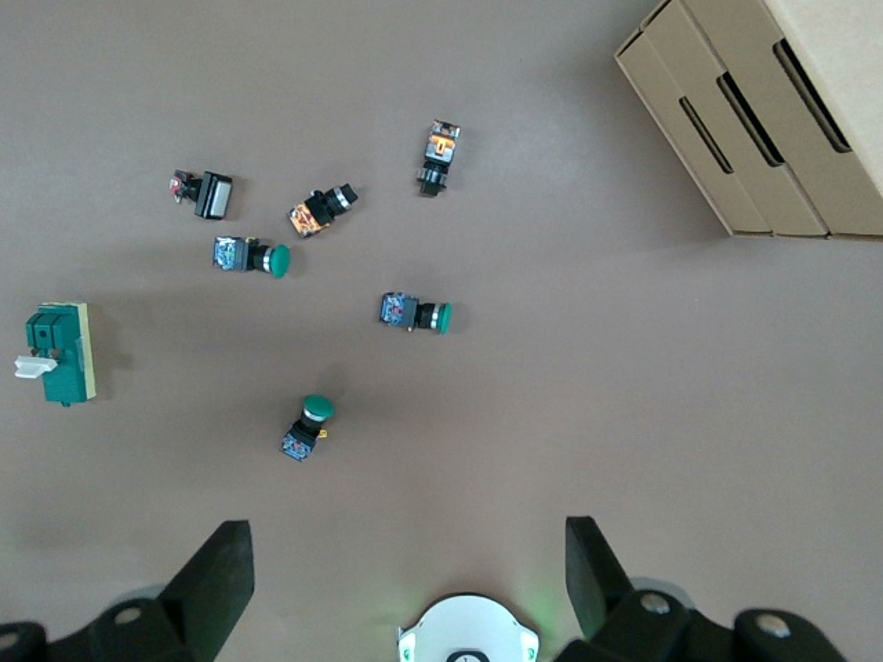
How do I reposition the tool tip sideways and up or down so it's aimed at the cardboard box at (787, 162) (centimeters)? Answer in a sentence.
Answer: You'd go 29.0 centimetres to the right and 16.6 centimetres up.
How far forward along the gripper's pointing direction does the cardboard box sit relative to the gripper's fingertips (centimeters)? Tell me briefly.
Answer: 28.2 centimetres or so.
